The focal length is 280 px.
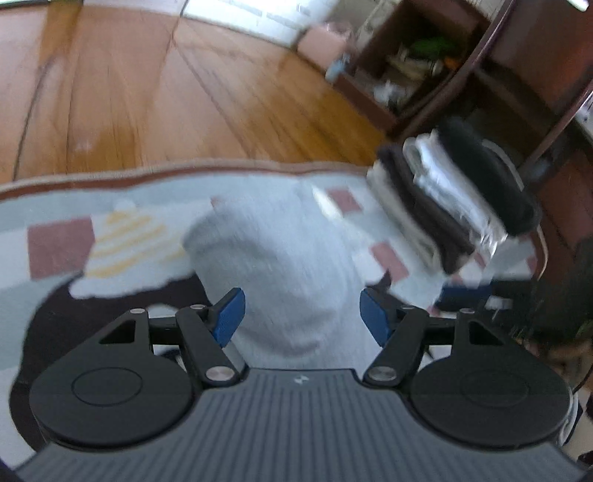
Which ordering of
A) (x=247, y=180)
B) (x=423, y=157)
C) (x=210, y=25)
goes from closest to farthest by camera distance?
1. (x=247, y=180)
2. (x=423, y=157)
3. (x=210, y=25)

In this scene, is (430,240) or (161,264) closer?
(161,264)

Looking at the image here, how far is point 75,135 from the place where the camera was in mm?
243

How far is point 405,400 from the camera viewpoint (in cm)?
5.0

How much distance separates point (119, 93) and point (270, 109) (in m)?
0.319

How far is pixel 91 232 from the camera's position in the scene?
0.636ft

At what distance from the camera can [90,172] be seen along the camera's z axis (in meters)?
0.231

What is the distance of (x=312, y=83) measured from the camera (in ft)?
2.995

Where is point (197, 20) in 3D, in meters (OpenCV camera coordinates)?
(-0.420, -0.873, 0.835)

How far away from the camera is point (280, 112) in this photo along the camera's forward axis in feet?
1.872

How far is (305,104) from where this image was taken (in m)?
0.700

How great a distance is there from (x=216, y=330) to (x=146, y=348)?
0.105ft

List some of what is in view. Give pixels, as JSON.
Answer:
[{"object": "light grey garment", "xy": [281, 274]}, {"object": "patterned rug", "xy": [59, 241]}]

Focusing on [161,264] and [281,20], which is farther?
[281,20]

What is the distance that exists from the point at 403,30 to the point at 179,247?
123.1 centimetres

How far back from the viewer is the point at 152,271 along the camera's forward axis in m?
0.211

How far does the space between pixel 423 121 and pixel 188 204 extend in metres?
0.743

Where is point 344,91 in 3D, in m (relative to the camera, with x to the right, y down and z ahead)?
(0.183, -0.574, 1.015)
